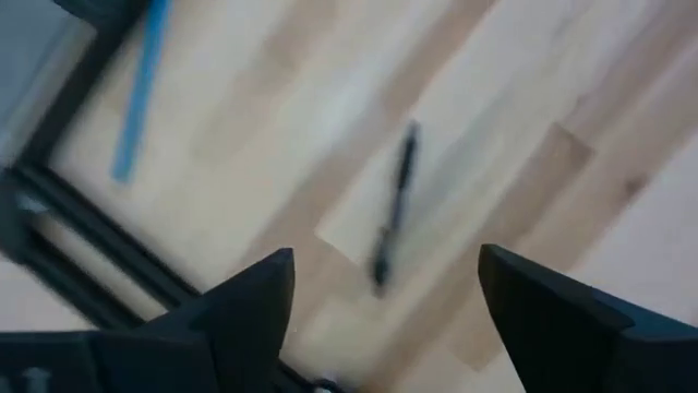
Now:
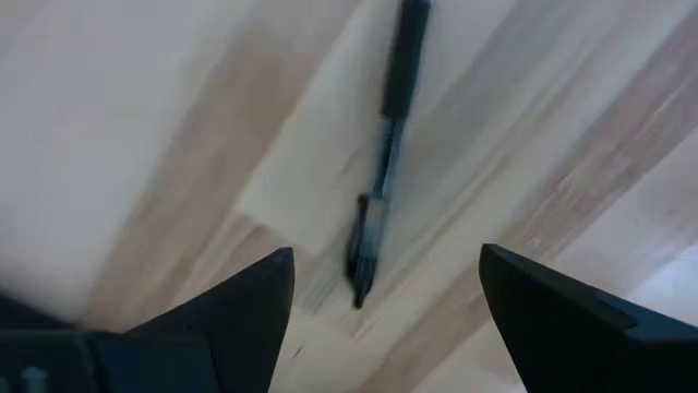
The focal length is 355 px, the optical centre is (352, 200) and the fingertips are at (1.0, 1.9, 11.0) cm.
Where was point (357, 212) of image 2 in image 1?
[382, 236]
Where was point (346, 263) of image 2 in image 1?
[374, 268]
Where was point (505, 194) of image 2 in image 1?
[461, 234]
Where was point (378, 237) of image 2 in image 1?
[392, 252]
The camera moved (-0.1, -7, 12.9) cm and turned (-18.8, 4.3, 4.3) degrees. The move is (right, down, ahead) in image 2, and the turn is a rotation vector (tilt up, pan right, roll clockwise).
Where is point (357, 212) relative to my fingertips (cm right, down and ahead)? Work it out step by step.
Same point in image 1: (382, 236)
Lens distortion: small
With the camera's turn undone = (382, 236) rotated by (18.8, -4.3, -4.3) degrees = (354, 117)
Parallax in y = 117 − 212 = -95 px
Pixels from centre = 117 − 200 = -83 px
Depth = (focal length × move down − pixels from centre × move ahead) ÷ parallax = (355 × (-7) − (-83) × 12.9) ÷ (-95) = (-2485 − (-1070.7)) ÷ (-95) = -1414.3 ÷ (-95) = 14.9 cm
Right of the camera = (x − centre x) × depth ÷ focal length = (357 − 352) × 14.9 ÷ 355 = 0.2 cm
Down from the camera = (y − centre y) × depth ÷ focal length = (212 − 200) × 14.9 ÷ 355 = 0.5 cm
From the fingertips = (right, down, depth) − fingertips = (0.2, 0.5, 14.9) − (1.0, 1.9, 11.0) = (-0.8, -1.4, 3.9) cm
Between the fingers? no
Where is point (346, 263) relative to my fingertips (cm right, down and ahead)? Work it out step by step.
Same point in image 1: (374, 268)
Lens distortion: small
With the camera's turn undone = (374, 268) rotated by (18.8, -4.3, -4.3) degrees = (348, 150)
Parallax in y = 150 − 263 = -113 px
Pixels from centre = 150 − 200 = -50 px
Depth = (focal length × move down − pixels from centre × move ahead) ÷ parallax = (355 × (-7) − (-50) × 12.9) ÷ (-113) = (-2485 − (-645)) ÷ (-113) = -1840 ÷ (-113) = 16.3 cm
Right of the camera = (x − centre x) × depth ÷ focal length = (346 − 352) × 16.3 ÷ 355 = -0.3 cm
Down from the camera = (y − centre y) × depth ÷ focal length = (263 − 200) × 16.3 ÷ 355 = 2.9 cm
From the fingertips = (right, down, depth) − fingertips = (-0.3, 2.9, 16.3) − (1.0, 1.9, 11.0) = (-1.3, 1.0, 5.3) cm
Between the fingers? no
